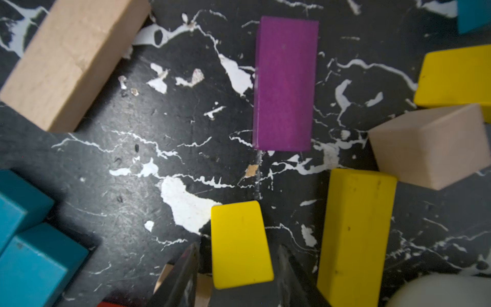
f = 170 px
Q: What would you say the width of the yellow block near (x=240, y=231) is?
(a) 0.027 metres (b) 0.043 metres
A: a
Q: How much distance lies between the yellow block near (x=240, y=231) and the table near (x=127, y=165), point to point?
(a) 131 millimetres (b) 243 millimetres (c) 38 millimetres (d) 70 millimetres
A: d
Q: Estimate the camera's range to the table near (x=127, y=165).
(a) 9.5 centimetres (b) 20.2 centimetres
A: a
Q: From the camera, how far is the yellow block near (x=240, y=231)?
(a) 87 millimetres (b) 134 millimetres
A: a
